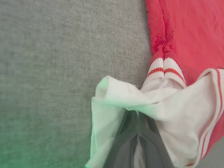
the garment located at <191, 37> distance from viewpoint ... 158 mm
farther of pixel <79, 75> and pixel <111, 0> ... Pixel <111, 0>
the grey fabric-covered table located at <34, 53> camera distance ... 85 mm
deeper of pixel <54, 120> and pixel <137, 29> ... Pixel <137, 29>
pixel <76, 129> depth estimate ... 91 mm
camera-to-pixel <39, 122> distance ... 83 mm
